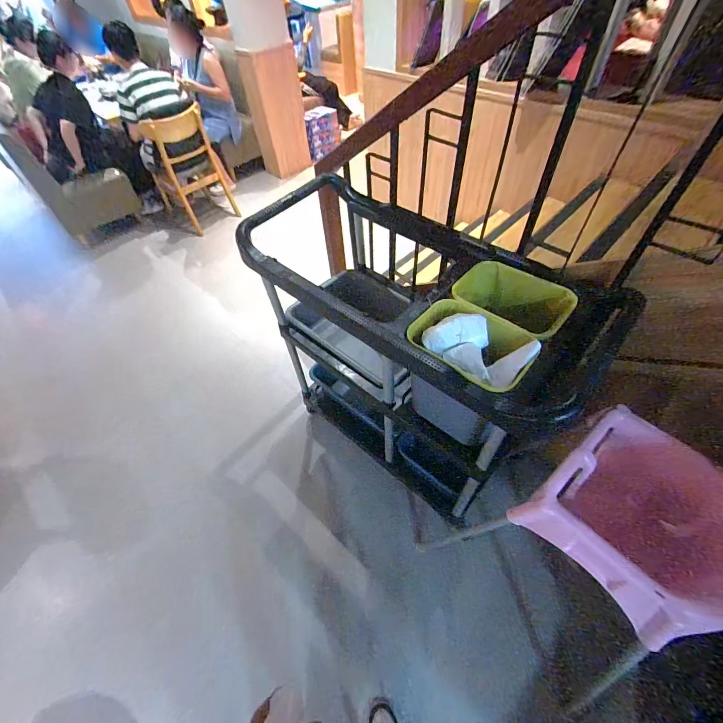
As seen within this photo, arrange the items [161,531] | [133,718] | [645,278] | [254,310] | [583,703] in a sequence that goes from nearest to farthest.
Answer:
[645,278] → [583,703] → [133,718] → [161,531] → [254,310]

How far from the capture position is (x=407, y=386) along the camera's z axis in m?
1.060

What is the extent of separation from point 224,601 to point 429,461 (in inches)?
40.51

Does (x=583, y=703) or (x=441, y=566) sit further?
(x=441, y=566)

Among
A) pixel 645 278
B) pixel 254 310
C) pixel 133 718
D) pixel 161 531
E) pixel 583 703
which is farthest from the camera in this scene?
pixel 254 310

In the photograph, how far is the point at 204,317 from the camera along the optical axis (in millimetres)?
2504

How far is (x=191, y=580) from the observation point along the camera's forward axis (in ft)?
4.937

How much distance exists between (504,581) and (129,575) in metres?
1.553

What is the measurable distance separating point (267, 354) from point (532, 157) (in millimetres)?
1843

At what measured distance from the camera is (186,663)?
130.0cm

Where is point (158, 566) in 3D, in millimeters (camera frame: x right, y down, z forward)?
(-899, 911, 1552)

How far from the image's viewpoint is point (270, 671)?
1.266 m

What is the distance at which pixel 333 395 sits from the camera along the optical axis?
5.187ft

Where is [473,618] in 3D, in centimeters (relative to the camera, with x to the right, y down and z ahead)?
(37.7, 86.8, 118.1)

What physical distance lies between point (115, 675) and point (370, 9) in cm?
338.5

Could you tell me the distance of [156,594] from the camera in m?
1.483

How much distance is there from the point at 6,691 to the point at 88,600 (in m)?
0.306

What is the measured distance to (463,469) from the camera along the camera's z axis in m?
1.111

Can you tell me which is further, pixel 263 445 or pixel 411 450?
pixel 263 445

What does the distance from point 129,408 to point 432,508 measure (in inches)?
78.03

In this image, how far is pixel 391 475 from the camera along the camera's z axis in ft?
4.750

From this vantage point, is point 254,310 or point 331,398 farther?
point 254,310

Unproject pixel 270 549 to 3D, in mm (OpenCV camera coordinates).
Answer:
(-402, 833, 1552)
